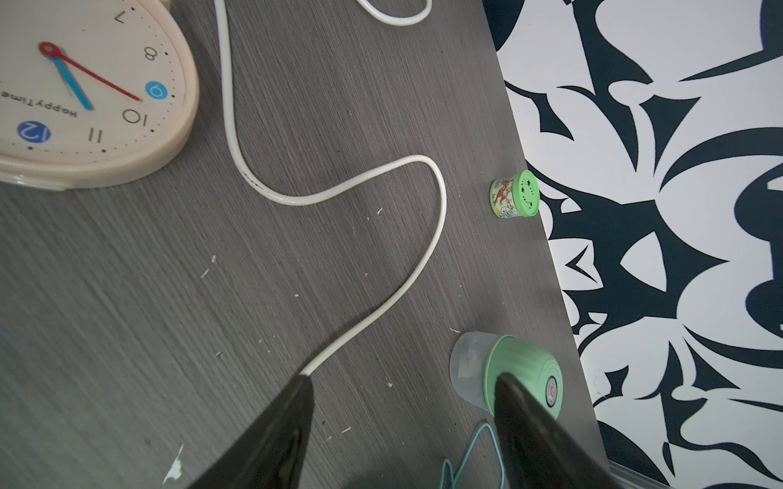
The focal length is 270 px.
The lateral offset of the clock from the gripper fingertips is 16.2cm to the left.
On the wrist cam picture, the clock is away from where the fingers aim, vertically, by 9.2cm up.
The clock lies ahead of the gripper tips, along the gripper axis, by 10.5cm.
